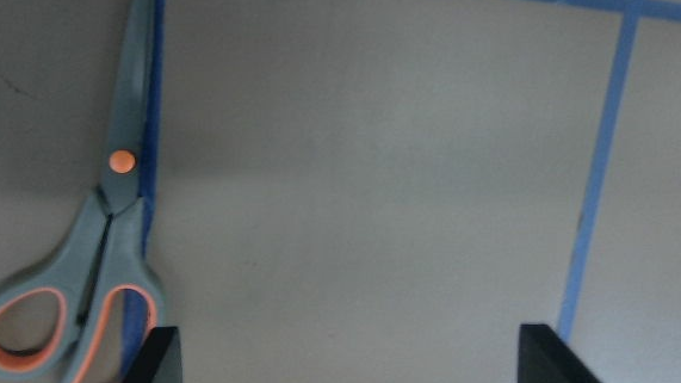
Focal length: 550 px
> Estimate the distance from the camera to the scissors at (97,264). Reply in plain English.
The depth is 24.2 centimetres.
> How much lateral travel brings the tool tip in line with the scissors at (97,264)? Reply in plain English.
10.3 centimetres to the left, more or less.
